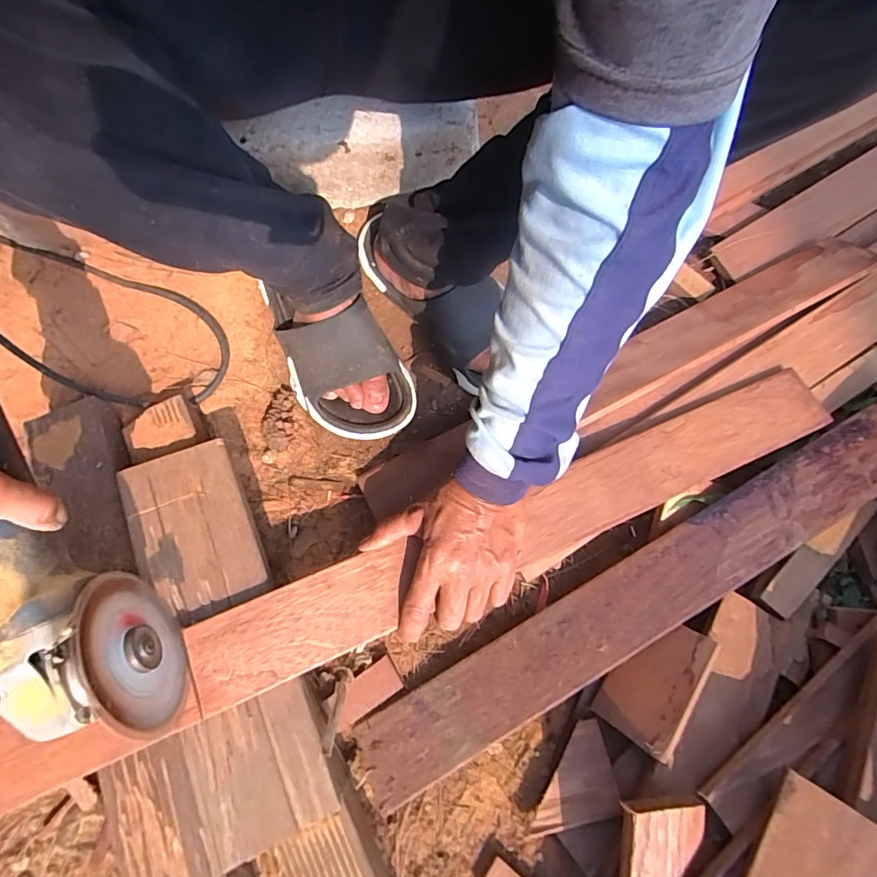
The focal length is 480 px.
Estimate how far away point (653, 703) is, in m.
0.387
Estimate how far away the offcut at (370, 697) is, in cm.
40.2
